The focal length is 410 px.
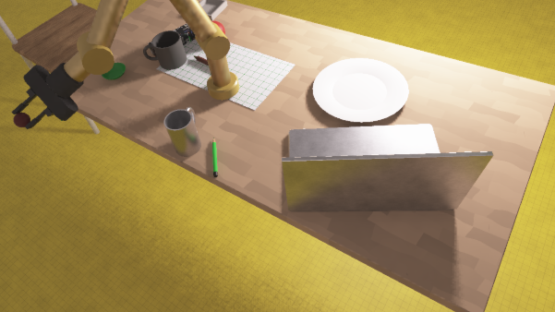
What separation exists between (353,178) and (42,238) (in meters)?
1.612

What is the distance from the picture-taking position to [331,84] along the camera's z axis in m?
1.102

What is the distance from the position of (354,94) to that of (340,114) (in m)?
0.089

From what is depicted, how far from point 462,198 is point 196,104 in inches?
26.81

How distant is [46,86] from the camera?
854mm

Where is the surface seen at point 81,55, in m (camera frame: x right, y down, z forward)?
(-0.412, -0.211, 0.823)

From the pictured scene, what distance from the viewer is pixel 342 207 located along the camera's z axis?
852mm

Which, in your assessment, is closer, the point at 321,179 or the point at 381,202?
the point at 321,179

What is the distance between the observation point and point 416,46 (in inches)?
93.08

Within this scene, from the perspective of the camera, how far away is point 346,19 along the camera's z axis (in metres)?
2.577

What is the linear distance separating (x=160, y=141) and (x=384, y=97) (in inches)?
23.03

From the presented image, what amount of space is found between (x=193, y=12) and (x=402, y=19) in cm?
195.3

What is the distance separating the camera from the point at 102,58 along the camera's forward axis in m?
0.837

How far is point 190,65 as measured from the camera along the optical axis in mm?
1210

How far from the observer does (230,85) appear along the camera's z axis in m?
1.087

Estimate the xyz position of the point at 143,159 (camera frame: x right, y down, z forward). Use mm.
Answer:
(-676, 17, 2012)

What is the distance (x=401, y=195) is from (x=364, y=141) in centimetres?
20.1

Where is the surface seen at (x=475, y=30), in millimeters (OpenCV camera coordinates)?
(1119, -719, 2409)

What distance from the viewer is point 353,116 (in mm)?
1017
